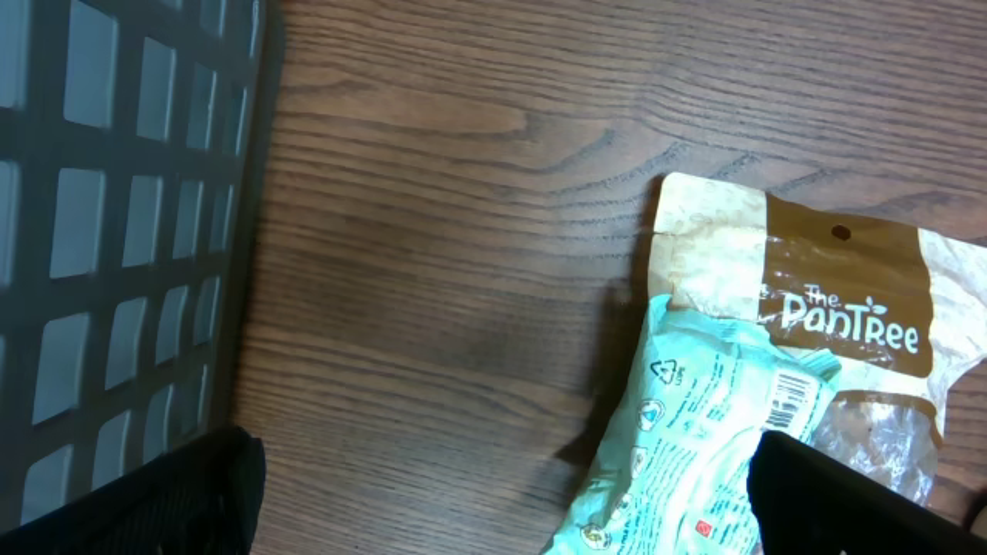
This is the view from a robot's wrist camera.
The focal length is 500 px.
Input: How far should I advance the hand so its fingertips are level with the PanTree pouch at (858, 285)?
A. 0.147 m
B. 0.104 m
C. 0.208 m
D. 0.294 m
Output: B
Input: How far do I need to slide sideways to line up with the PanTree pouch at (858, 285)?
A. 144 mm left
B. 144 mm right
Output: B
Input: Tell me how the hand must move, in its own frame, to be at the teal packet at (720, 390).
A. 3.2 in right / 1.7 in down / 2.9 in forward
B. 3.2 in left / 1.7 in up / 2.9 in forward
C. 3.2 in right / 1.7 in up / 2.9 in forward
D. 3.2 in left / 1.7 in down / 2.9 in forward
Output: A
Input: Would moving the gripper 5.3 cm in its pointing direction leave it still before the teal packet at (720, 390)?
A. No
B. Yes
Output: B
